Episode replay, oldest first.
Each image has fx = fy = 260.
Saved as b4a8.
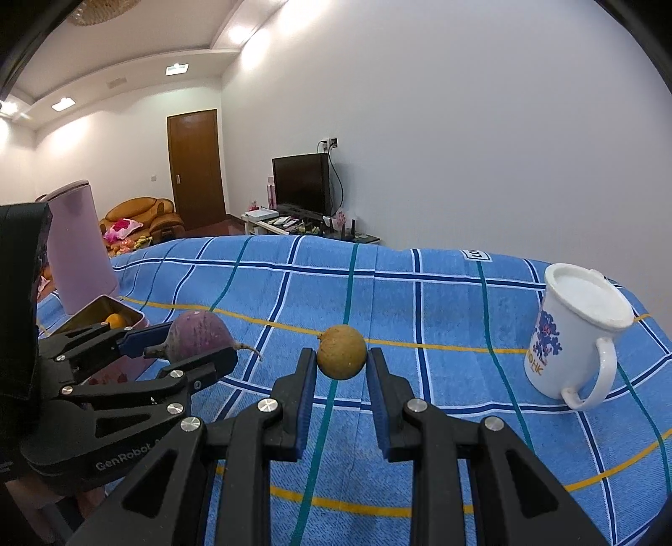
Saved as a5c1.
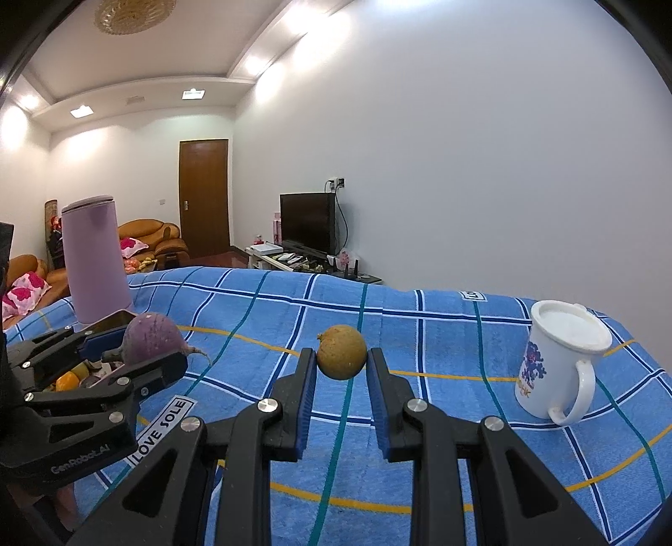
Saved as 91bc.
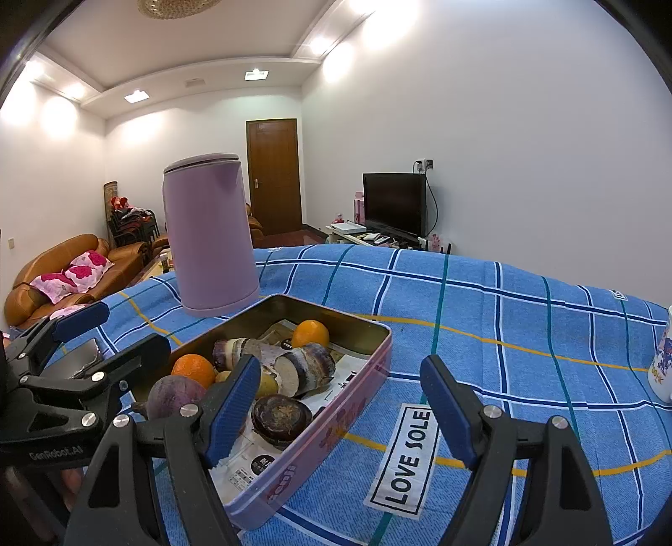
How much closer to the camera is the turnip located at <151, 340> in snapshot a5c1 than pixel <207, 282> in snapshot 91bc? 8.1 in
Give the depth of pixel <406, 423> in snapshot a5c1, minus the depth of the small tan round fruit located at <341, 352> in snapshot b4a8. -1.6 in
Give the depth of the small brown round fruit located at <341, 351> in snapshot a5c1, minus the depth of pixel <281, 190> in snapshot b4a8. -77.0 in
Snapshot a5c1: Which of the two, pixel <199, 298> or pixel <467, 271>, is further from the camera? pixel <467, 271>
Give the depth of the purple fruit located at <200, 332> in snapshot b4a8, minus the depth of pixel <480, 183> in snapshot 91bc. -43.9 in
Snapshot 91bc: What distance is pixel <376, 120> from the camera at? 77.8 in
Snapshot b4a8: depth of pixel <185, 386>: 4.0 in
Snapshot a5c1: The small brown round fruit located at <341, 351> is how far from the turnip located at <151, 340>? 4.4 in
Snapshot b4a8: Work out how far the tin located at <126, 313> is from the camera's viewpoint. 9.5 in
